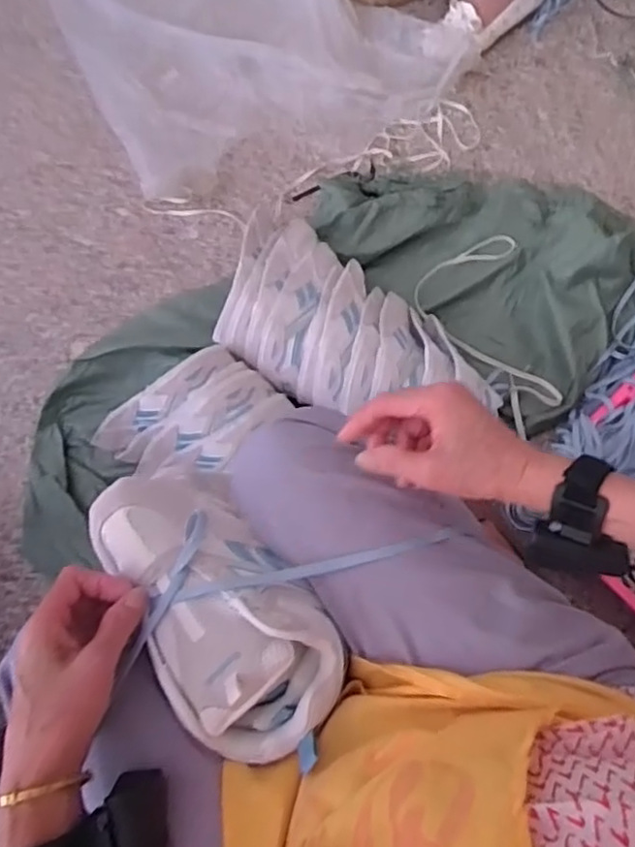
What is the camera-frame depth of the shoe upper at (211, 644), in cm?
48.8
